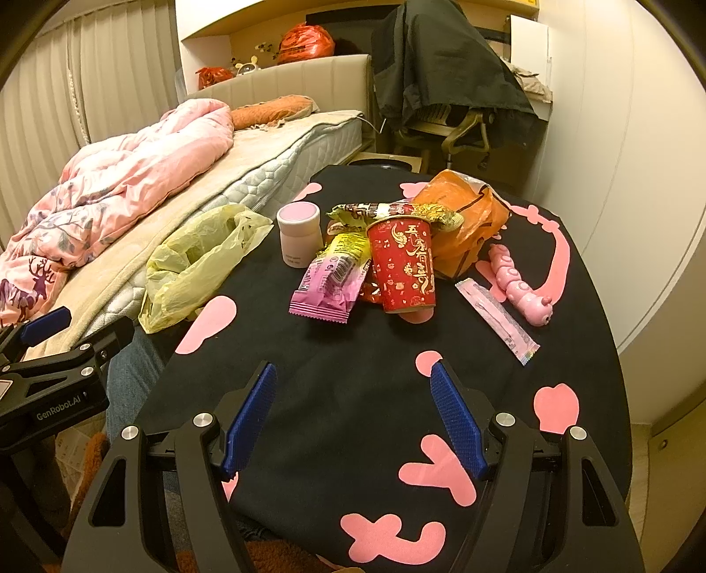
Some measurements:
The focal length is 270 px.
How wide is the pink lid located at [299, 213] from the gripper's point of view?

around 48 mm

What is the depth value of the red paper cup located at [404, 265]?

around 242 mm

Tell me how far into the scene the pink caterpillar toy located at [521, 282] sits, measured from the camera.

around 284 mm

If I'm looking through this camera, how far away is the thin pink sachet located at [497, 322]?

around 261 mm

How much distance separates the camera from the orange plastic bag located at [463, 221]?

around 291 mm

